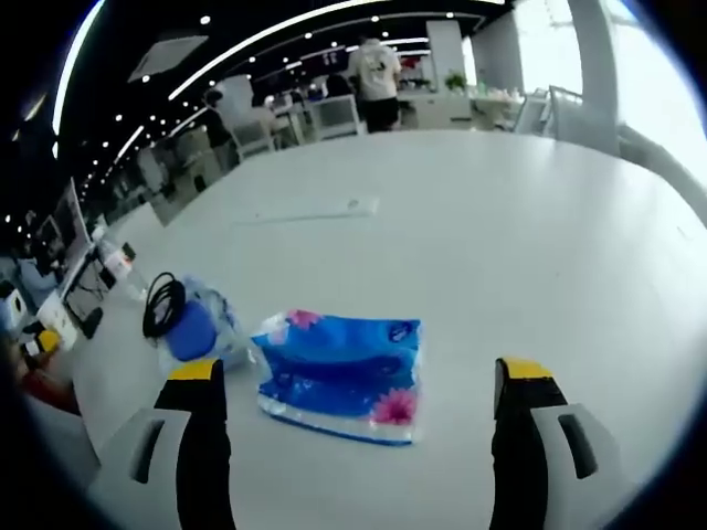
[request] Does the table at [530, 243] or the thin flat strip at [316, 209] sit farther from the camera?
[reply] the thin flat strip
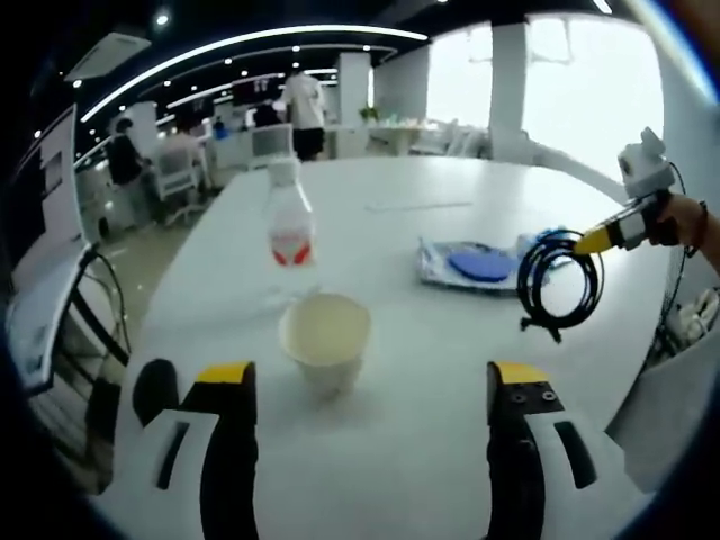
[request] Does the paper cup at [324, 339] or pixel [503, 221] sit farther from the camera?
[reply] pixel [503, 221]
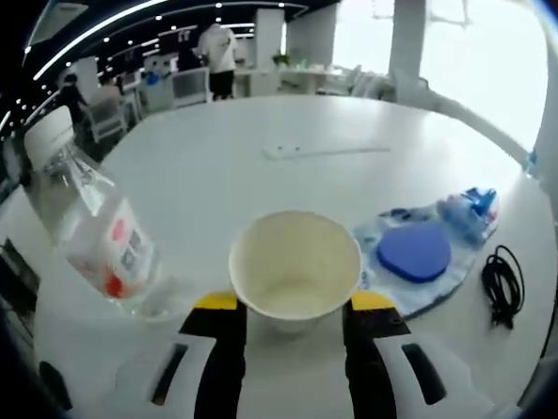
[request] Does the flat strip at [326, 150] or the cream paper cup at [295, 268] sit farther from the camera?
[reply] the flat strip
